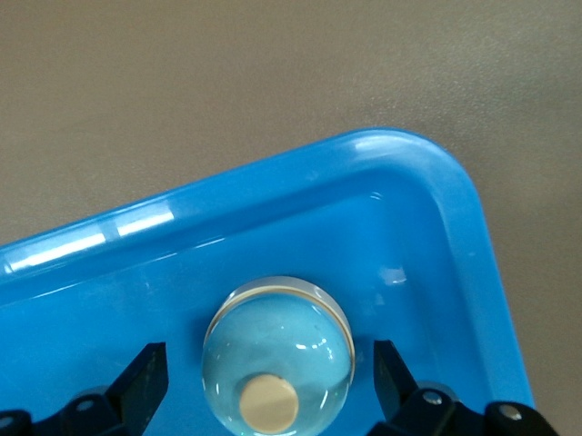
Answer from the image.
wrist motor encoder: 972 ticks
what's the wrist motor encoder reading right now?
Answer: the wrist motor encoder reads 972 ticks.
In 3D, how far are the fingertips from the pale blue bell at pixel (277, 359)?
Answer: 4.4cm.
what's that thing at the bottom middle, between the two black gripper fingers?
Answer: it looks like a pale blue desk bell with a cream button on top.
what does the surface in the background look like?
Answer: it's a plain, brownish-grey surface with a slight sheen.
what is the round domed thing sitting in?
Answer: a blue tray
